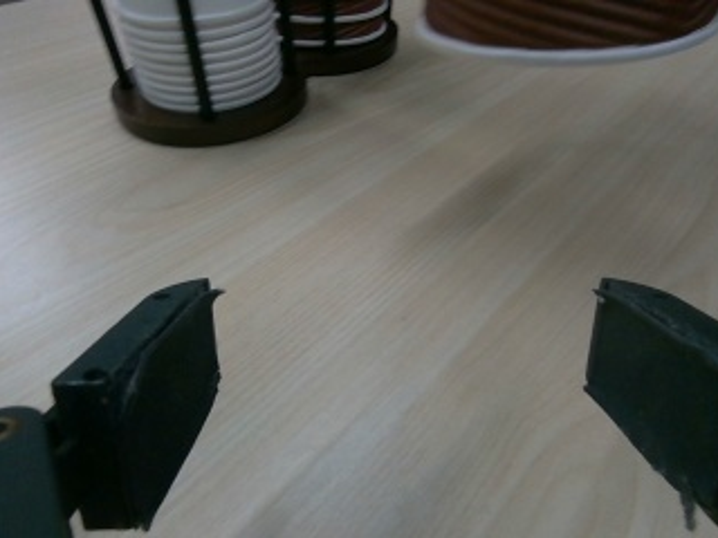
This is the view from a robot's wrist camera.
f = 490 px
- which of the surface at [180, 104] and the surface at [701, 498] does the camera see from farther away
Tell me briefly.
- Probably the surface at [180, 104].
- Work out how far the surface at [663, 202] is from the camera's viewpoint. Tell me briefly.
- I'd estimate 21.4 cm.
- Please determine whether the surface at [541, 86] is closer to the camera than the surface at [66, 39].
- Yes
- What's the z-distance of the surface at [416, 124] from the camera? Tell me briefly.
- That's 26.3 cm.
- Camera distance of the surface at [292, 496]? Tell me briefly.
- Roughly 12.5 cm from the viewpoint.
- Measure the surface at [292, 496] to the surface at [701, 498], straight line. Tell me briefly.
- It's about 9.1 cm.
